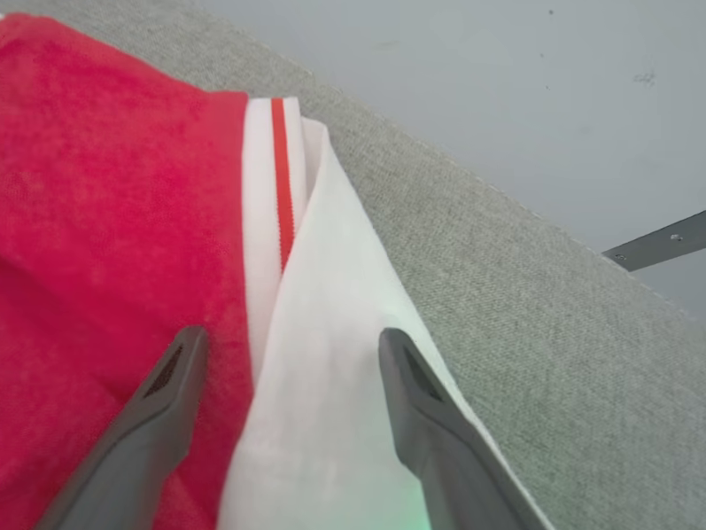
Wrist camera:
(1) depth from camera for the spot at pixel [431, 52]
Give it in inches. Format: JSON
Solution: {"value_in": 12.1}
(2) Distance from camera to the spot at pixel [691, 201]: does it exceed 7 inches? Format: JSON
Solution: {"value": true}
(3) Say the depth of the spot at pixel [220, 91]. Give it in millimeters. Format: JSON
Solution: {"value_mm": 154}
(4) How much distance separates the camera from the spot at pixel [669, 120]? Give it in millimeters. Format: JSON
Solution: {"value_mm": 297}
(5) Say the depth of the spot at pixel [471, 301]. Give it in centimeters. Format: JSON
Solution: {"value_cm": 15.2}
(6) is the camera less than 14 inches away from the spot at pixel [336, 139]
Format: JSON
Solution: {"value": true}
